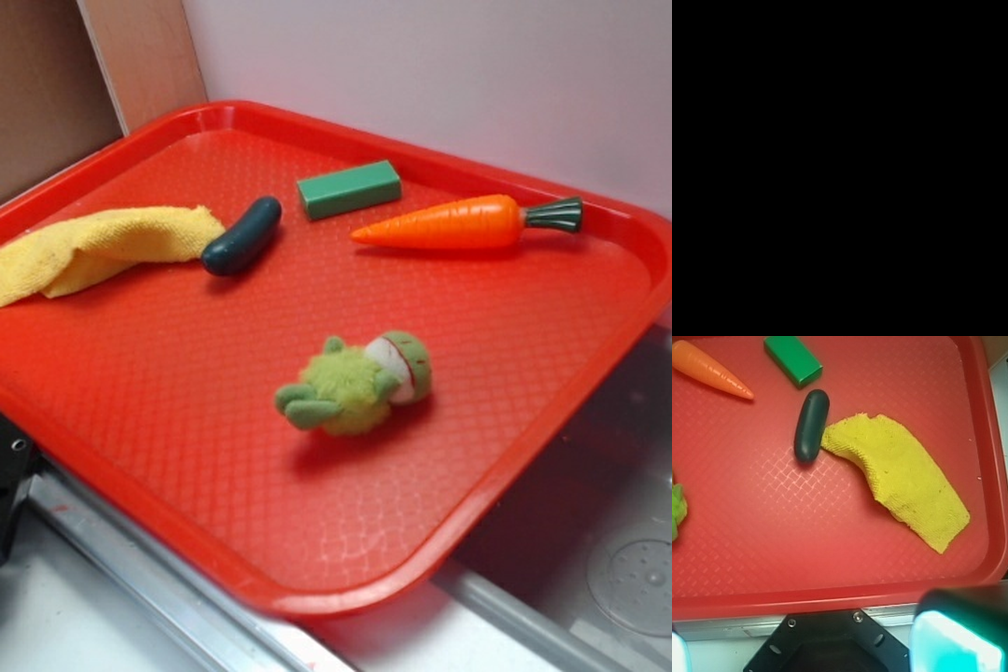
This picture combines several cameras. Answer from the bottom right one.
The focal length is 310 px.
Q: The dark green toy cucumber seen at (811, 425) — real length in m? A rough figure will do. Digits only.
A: 0.07
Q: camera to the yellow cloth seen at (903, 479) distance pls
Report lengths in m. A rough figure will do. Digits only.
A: 0.26
